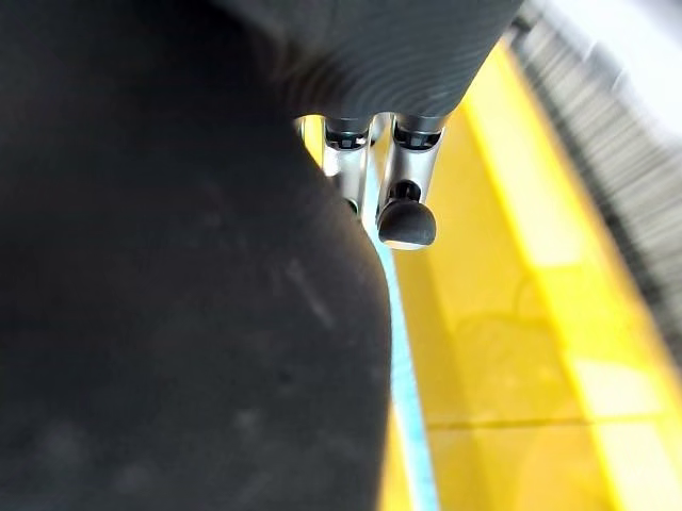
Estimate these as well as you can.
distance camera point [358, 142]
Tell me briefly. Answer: 12.7 centimeters or so.
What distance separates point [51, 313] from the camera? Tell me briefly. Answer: It's roughly 4.8 centimeters from the lens.
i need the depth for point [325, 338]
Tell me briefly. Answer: The depth is 7.2 centimeters.
